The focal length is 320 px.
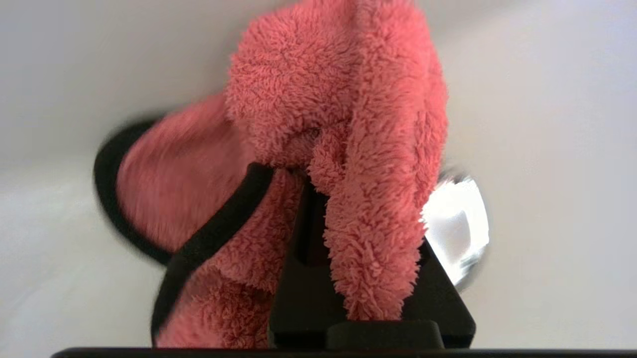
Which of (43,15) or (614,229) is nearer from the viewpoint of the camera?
(43,15)

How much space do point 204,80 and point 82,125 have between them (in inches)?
2.18

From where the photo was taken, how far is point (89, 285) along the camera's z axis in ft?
0.496

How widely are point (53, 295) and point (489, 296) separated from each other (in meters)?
0.211

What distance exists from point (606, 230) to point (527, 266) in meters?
0.046

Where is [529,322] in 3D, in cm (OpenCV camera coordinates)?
(10.4, 6.9, 15.7)

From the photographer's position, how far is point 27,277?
149mm

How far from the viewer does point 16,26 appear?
112 millimetres

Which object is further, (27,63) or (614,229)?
(614,229)

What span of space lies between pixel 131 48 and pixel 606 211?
0.241 meters

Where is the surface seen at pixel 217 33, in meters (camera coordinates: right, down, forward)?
(-0.044, -0.065, 0.138)

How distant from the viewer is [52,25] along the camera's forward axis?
0.116 meters

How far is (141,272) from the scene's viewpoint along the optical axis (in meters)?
0.151

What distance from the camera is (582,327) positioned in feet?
0.511

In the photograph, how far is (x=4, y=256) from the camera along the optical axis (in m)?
0.147

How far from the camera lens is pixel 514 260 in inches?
6.47

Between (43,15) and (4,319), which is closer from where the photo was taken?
(43,15)

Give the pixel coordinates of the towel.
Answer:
[343,149]
